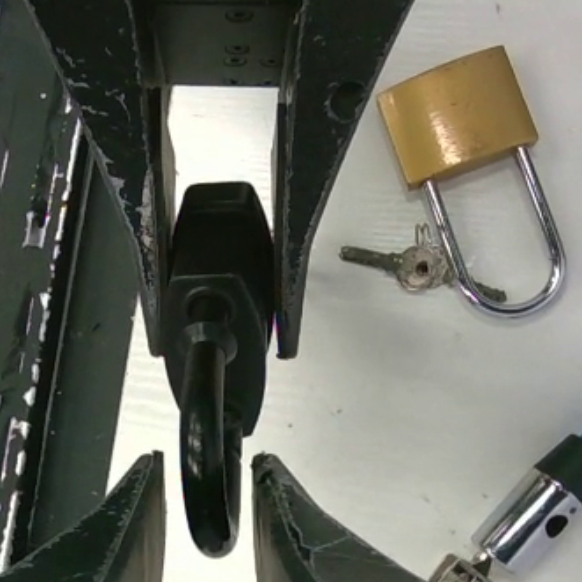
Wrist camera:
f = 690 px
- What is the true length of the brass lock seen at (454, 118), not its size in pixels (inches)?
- 4.4 in.
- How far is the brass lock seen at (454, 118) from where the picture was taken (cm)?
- 29.3 cm.
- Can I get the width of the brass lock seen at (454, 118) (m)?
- 0.047 m.
